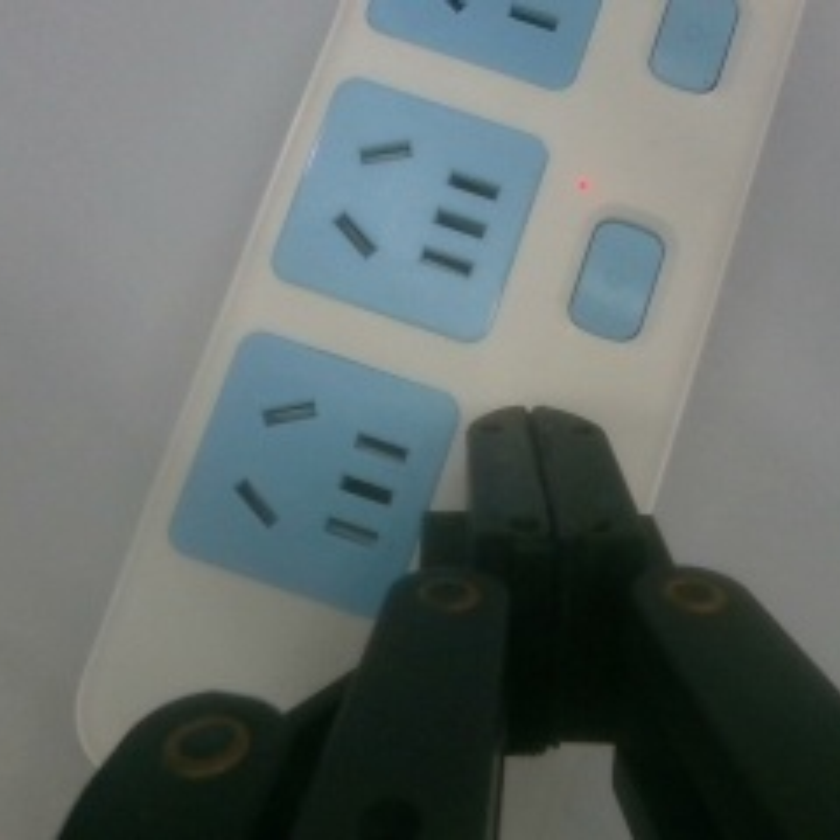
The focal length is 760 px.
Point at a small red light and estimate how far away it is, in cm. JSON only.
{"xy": [582, 183], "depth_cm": 11.6}
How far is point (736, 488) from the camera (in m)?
0.14
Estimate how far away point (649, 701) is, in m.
0.07
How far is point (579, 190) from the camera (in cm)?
11.6
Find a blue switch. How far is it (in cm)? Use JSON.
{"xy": [617, 274], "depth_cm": 11.5}
